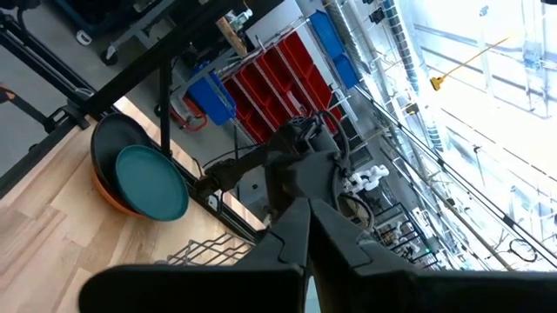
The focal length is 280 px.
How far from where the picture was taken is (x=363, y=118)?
17.629 feet

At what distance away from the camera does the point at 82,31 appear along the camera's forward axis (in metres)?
2.108

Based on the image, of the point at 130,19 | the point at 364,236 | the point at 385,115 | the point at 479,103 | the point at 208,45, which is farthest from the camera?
the point at 385,115

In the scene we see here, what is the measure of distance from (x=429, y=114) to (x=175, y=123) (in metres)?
4.349

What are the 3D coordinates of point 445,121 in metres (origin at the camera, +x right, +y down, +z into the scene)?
(2.973, -0.663, 5.035)

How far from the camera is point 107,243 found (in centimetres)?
50.9

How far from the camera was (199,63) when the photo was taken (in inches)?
111.71

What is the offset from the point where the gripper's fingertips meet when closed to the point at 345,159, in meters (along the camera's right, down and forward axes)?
(0.069, -0.017, 0.234)

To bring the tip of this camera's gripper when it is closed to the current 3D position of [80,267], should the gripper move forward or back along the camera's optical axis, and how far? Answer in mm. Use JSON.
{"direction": "forward", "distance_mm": 336}

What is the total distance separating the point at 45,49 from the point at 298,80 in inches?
127.15

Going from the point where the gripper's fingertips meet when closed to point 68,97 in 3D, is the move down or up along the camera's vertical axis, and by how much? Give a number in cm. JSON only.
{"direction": "up", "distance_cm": 15.3}

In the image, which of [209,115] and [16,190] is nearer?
[16,190]

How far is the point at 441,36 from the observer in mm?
4315

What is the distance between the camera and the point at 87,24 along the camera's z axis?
2108 mm

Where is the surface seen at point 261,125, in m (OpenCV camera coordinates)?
(-0.250, -0.443, 3.849)

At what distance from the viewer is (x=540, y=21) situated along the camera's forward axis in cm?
274.8

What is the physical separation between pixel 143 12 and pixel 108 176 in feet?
7.769

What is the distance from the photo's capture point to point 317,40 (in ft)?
11.742

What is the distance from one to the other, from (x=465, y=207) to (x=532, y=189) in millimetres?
1140

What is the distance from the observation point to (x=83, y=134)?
23.80 inches

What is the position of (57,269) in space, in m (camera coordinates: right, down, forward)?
(-0.332, 0.165, 0.415)

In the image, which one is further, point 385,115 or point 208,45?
point 385,115

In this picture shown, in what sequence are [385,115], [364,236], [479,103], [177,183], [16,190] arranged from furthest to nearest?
[385,115] → [479,103] → [177,183] → [16,190] → [364,236]

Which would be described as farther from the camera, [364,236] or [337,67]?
[337,67]

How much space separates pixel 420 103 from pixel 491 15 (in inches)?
70.33

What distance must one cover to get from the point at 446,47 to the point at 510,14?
1.275 metres

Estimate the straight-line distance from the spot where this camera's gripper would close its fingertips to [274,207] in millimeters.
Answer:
283
